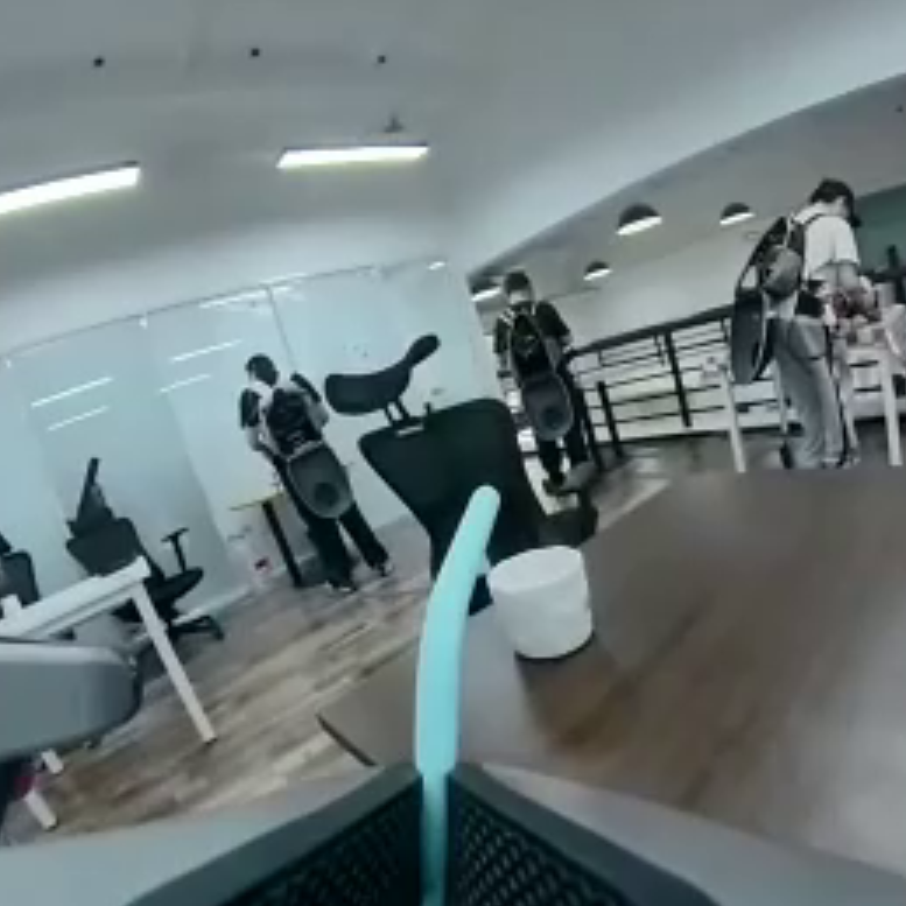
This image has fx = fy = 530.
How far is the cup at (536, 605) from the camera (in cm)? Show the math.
Real size ≈ 9.3 cm
Edges: (497, 614), (589, 595)
Size in the image = sqrt((589 - 497)^2 + (614 - 595)^2) = 94 px
Distance = focal length * real size / size in the image = 530 * 9.3 / 94 = 52.4 cm
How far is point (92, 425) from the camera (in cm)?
334.4
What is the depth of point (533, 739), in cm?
40.5
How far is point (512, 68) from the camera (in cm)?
365.1
